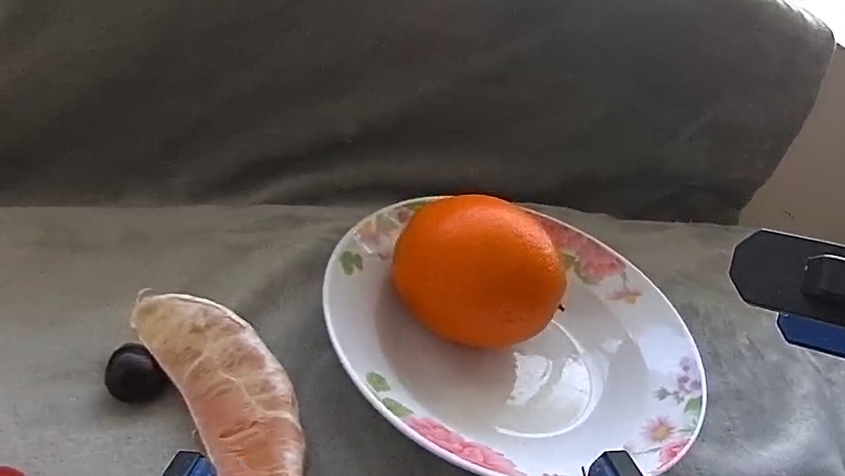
the large orange at (479, 270) width, estimated (centimetres): 7.6
the large orange at (479, 270) distance from the peeled citrus segment at (238, 393) (centimetres): 11.0
nearest to cam (the peeled citrus segment at (238, 393)|the white flowered plate): peeled citrus segment
